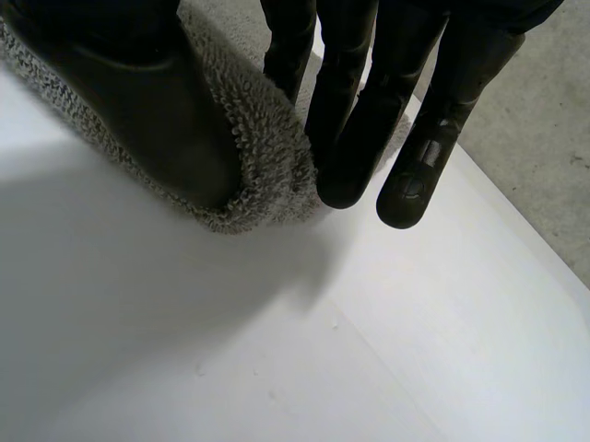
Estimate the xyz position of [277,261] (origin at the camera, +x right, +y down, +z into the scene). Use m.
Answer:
(-0.006, 0.018, 0.148)

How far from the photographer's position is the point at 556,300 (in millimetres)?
390

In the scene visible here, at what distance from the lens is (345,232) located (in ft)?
0.629

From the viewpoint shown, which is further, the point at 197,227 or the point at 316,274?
the point at 316,274

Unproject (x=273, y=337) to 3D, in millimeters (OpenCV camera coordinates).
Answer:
(-6, 41, 125)

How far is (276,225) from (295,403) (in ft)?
0.232

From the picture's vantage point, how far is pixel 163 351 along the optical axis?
0.334 feet

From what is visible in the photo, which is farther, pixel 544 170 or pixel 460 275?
pixel 544 170

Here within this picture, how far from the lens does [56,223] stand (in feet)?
0.338

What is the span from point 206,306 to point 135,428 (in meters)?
0.038

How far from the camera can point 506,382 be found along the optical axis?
0.684ft

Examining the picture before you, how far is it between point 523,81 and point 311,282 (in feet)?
1.847

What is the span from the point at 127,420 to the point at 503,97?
2.102ft

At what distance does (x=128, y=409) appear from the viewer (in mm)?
90

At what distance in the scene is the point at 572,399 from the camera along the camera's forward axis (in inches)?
10.03

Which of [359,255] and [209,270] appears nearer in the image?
[209,270]

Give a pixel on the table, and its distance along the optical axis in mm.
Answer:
(369, 350), 152 mm

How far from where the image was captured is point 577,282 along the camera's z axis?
21.51 inches
